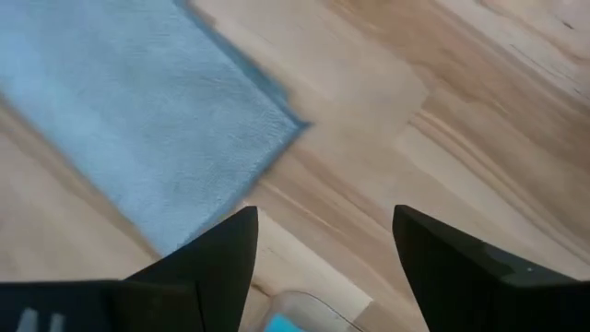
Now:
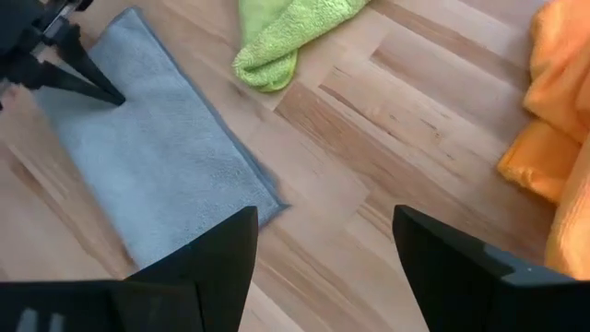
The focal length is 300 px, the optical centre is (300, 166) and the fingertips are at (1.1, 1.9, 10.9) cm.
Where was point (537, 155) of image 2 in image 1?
out of view
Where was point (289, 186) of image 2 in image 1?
[309, 90]
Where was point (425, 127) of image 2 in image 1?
out of view
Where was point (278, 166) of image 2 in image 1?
[292, 65]
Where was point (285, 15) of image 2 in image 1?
out of view
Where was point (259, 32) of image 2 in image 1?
out of view
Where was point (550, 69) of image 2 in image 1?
out of view
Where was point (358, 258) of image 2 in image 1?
[408, 185]
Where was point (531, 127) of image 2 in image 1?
out of view
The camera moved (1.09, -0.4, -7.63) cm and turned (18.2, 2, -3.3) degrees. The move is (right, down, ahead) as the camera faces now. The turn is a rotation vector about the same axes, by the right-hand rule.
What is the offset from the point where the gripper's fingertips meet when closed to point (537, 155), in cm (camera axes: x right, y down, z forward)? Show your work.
Same point in image 1: out of view, so can't triangulate
Estimated depth ≈ 22.9 cm
Right of the camera ≈ 18.4 cm
Down from the camera ≈ -0.8 cm
Offset = (right, down, depth) − fingertips = (18.4, -0.8, 22.9) − (1.1, 1.9, 10.9) = (17.3, -2.7, 12.0) cm
If I closed now, would that point be between the fingertips? no
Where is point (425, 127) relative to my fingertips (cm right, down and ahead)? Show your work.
Same point in image 1: out of view, so can't triangulate
Estimated depth ≈ 25.6 cm
Right of the camera = (x − centre x) × depth ÷ focal length = (425 − 300) × 25.6 ÷ 300 = 10.7 cm
Down from the camera = (y − centre y) × depth ÷ focal length = (127 − 166) × 25.6 ÷ 300 = -3.3 cm
Offset = (right, down, depth) − fingertips = (10.7, -3.3, 25.6) − (1.1, 1.9, 10.9) = (9.6, -5.2, 14.7) cm
If I closed now, would that point be between the fingertips? no
